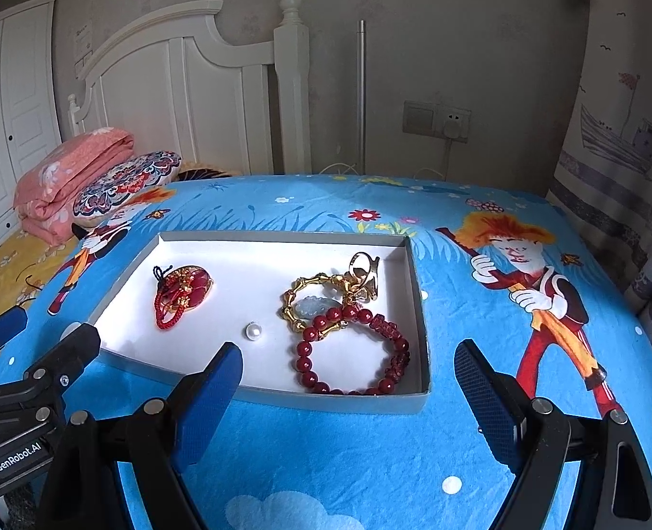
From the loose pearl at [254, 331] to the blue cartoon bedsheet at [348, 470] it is 133 millimetres.
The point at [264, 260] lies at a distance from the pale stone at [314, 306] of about 91 millimetres.
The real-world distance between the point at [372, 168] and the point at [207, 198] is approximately 522 millimetres.
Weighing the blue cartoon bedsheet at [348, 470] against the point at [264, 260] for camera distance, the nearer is the blue cartoon bedsheet at [348, 470].
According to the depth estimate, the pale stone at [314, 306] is 246 millimetres from the camera.
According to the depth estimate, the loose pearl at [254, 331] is 239 millimetres from the camera.
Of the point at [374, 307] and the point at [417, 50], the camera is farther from the point at [417, 50].
